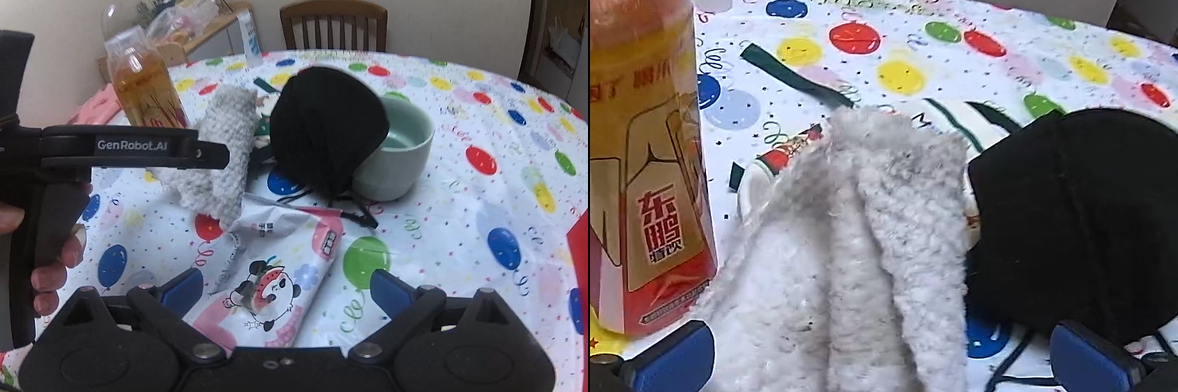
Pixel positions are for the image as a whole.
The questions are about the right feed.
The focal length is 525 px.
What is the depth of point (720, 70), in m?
0.361
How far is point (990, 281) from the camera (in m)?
0.235
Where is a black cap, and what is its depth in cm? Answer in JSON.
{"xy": [1084, 216], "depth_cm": 20.1}
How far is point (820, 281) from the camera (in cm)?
18.7
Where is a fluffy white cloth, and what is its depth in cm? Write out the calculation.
Location: (860, 265)
Edge pixels: (710, 288), (965, 288)
Apparent size = 965 - 710 = 255 px
True size ≈ 9.2 cm
Depth = focal length * true size / apparent size = 525 * 9.2 / 255 = 18.9 cm
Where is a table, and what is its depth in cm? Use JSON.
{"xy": [1132, 62], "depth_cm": 52.9}
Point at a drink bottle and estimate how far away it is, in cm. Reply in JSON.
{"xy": [608, 125], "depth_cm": 13.5}
